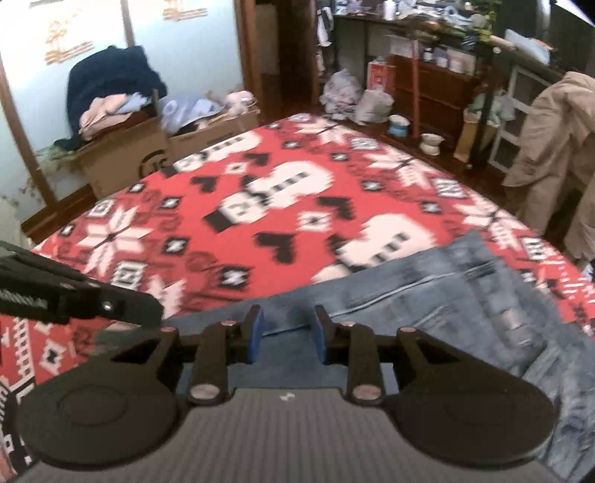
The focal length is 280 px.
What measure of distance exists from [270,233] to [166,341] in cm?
18.5

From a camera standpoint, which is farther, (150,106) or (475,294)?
(150,106)

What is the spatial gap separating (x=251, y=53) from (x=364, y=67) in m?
0.919

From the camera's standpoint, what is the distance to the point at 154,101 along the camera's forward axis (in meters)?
1.008

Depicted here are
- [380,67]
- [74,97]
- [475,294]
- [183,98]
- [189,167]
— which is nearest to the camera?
[475,294]

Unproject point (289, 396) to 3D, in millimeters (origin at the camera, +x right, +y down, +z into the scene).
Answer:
(1, 32, 52)

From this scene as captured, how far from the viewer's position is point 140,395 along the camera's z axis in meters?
0.048

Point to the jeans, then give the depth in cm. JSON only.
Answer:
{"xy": [465, 297], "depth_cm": 17.2}

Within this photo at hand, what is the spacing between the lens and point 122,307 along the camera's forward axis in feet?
0.563

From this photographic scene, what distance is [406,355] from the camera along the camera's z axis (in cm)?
6.9

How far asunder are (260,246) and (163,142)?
1.182 metres

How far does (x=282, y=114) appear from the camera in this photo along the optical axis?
175.4 cm

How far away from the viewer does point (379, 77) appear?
4.793 feet

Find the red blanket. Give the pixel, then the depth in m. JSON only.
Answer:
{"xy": [283, 208], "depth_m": 0.278}

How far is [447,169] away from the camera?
3.907ft

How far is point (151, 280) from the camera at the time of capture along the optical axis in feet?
0.741

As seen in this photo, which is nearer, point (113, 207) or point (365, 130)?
point (113, 207)

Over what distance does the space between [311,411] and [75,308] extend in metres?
0.170

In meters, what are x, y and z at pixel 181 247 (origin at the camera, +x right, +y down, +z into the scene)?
(-0.101, 0.003, 0.250)
